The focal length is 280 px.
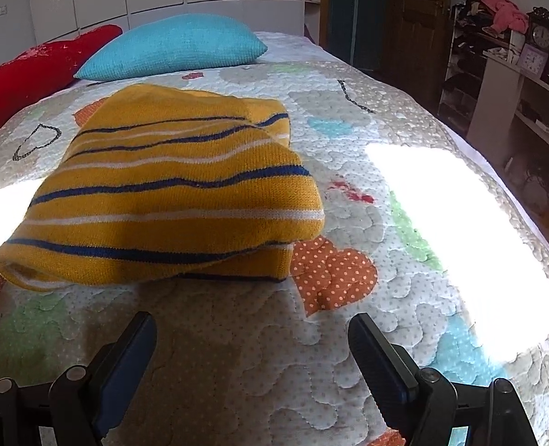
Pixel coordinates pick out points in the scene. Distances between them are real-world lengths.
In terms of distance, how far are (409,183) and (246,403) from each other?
0.740ft

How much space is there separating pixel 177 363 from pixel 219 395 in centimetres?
2.8

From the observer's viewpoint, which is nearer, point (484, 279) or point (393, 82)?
point (484, 279)

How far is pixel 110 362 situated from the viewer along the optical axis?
0.233 ft

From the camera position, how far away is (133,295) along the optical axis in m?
0.15

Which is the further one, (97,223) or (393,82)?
(393,82)

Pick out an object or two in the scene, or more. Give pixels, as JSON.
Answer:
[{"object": "clock", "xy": [532, 58]}]

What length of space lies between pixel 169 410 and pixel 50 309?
108mm

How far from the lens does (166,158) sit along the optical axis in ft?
0.52

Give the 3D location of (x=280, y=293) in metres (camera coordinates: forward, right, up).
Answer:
(0.160, 0.003, -0.040)

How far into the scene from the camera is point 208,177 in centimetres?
14.6

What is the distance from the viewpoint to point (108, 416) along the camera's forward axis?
5.6 centimetres

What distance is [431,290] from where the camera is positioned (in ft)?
0.53

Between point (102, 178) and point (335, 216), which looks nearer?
point (102, 178)

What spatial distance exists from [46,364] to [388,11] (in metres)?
3.55

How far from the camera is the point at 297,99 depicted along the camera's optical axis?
38.6cm

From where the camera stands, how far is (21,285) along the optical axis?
129mm

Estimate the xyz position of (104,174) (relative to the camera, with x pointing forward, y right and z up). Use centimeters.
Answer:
(15.0, -10.4, 3.1)
